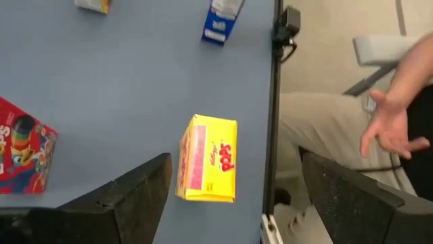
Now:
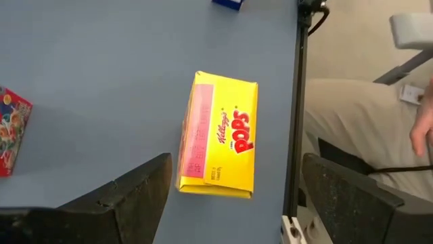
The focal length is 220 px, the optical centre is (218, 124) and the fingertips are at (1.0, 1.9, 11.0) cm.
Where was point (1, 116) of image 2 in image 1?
[40, 145]
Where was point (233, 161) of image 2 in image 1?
[220, 177]
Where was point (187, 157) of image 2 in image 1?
[189, 176]
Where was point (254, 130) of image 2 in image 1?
[234, 155]
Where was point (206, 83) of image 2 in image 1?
[201, 124]
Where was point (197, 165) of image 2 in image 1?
[197, 182]
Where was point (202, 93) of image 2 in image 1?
[198, 132]
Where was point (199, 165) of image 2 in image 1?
[198, 182]
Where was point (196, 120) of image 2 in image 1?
[195, 151]
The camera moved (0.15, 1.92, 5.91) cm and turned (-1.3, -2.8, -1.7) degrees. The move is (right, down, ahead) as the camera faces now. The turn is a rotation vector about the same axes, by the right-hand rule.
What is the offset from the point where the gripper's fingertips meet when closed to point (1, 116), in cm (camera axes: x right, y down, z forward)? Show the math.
Same point in image 1: (40, 145)
Lens distortion: small
Without the rotation = (40, 145) rotated by (1.3, 2.8, 1.7) degrees = (57, 134)
Parallax in x = 57 − 1 = 56 px
Pixels from centre = 57 − 218 = -161 px
Depth = (focal length × move right − pixels from centre × move ahead) / parallax = (220 × 0.15 − (-161) × 5.91) / 56 = (33 − (-951.51)) / 56 = 984.51 / 56 = 17.6 cm
Right of the camera ≈ -17.6 cm
Down from the camera ≈ -0.6 cm
From the fingertips = (right, down, depth) − fingertips = (-17.6, -0.6, 17.6) − (1.0, 1.9, 11.0) = (-18.6, -2.5, 6.6) cm
Between the fingers? no
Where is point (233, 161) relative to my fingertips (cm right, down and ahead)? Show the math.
Same point in image 1: (220, 177)
Lens distortion: small, but there's too little parallax to triangulate reliably
Depth by eye ≈ 11.5 cm
Right of the camera = (x − centre x) × depth / focal length = (233 − 218) × 11.5 / 220 = 0.8 cm
Down from the camera = (y − centre y) × depth / focal length = (161 − 124) × 11.5 / 220 = 1.9 cm
From the fingertips = (right, down, depth) − fingertips = (0.8, 1.9, 11.5) − (1.0, 1.9, 11.0) = (-0.2, 0.0, 0.5) cm
Between the fingers? yes
